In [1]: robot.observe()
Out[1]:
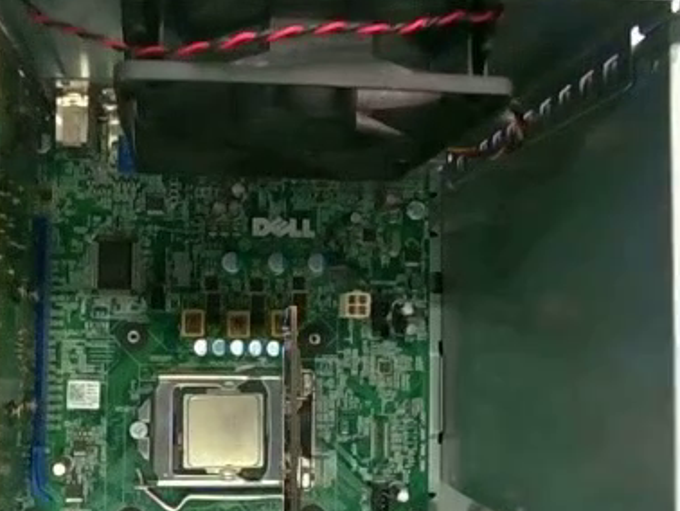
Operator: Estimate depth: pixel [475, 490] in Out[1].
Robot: 279 mm
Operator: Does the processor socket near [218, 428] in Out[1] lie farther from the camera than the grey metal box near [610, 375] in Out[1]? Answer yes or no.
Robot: Yes
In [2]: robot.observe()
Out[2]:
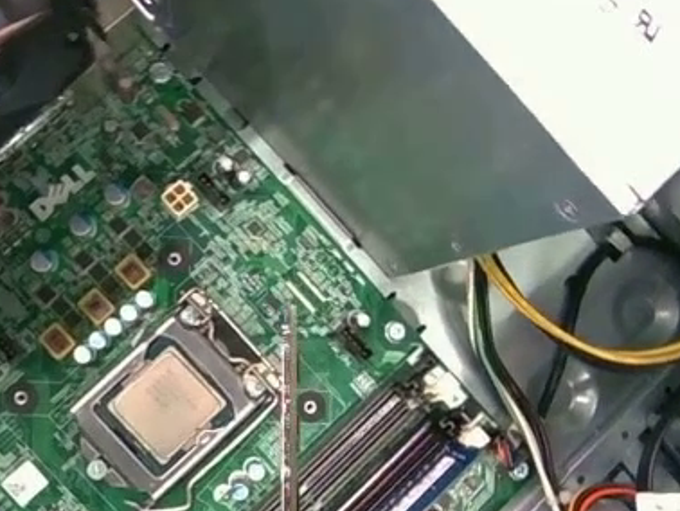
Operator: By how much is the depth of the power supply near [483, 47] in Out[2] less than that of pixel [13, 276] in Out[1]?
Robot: 84 mm
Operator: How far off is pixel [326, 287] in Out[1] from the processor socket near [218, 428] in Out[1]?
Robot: 74 mm
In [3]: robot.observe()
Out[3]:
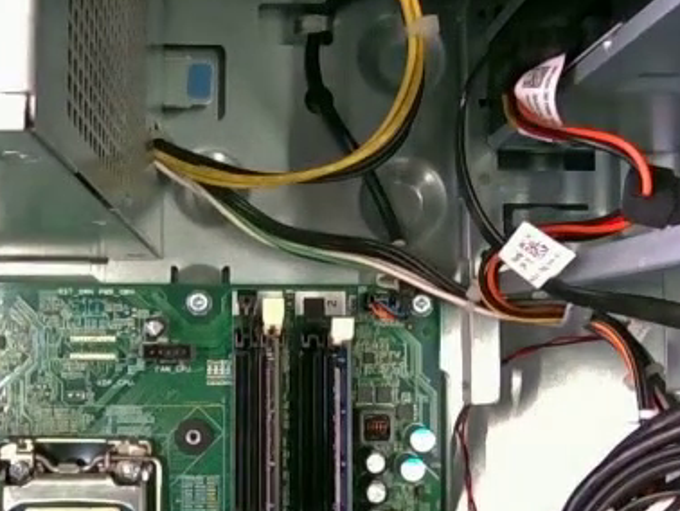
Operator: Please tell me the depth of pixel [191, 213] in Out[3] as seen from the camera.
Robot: 241 mm
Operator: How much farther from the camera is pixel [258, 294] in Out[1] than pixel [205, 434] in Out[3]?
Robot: 71 mm
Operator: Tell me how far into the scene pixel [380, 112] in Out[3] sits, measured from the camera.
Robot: 256 mm
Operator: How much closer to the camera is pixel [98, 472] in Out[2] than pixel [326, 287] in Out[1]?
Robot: 60 mm
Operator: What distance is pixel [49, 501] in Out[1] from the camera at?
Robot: 266 mm
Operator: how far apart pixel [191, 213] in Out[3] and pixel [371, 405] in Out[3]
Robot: 88 mm
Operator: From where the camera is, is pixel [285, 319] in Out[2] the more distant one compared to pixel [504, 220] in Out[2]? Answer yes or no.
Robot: Yes
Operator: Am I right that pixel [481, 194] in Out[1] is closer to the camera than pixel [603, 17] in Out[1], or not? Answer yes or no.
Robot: No
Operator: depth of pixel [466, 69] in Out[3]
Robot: 256 mm
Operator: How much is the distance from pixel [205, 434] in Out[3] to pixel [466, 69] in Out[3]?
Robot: 151 mm
